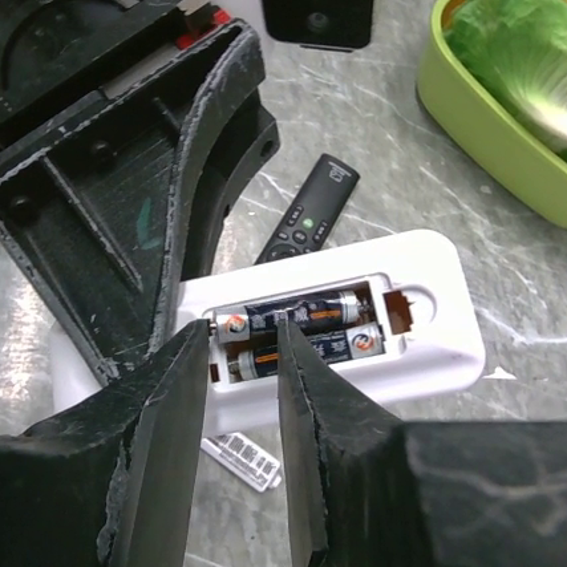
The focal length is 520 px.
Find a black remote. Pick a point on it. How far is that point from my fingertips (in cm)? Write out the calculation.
Where the fingertips would meet: pixel (240, 335), depth ~ 14.9 cm
Black remote: pixel (310, 219), depth ~ 42.4 cm
Ahead = object depth - fingertip depth = 42.4 - 14.9 = 27.5 cm
Right of the fingertips ~ 4.6 cm
Down from the fingertips ~ -6.0 cm
Total distance = sqrt(ahead**2 + right**2 + down**2) = sqrt(27.5**2 + 4.6**2 + (-6.0)**2) = 28.5 cm
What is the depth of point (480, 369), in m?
0.147
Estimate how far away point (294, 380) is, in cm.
10.0
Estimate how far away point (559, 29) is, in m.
0.379
